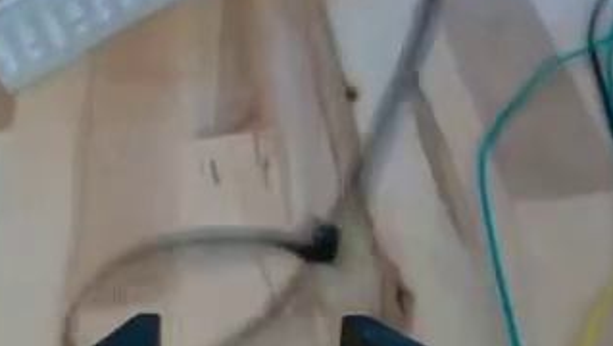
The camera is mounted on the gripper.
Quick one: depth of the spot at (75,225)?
262 mm
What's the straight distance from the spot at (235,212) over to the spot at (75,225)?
71 mm
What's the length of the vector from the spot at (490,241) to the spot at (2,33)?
242 mm
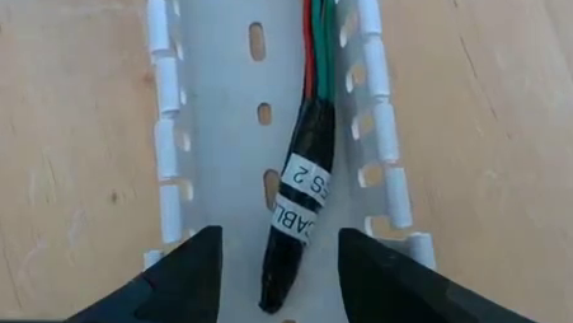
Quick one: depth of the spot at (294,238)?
118 mm
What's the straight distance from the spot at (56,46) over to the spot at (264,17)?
72 mm
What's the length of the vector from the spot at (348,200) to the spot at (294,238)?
22 mm
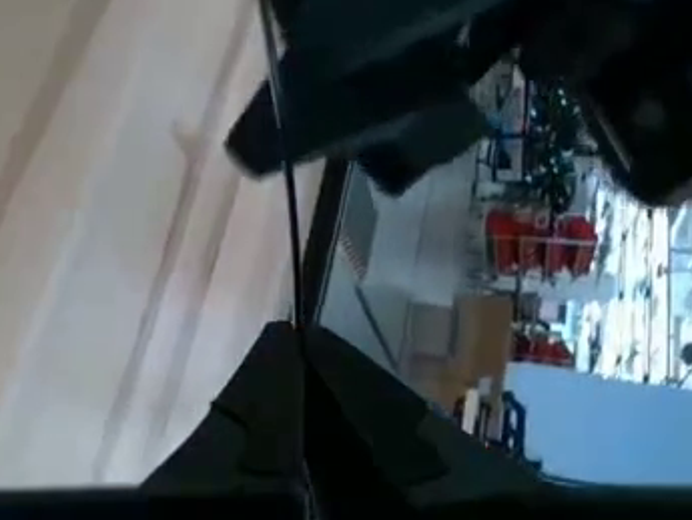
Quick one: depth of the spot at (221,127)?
353 mm
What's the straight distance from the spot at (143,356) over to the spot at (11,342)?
89 mm
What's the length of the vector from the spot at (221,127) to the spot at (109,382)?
153 mm
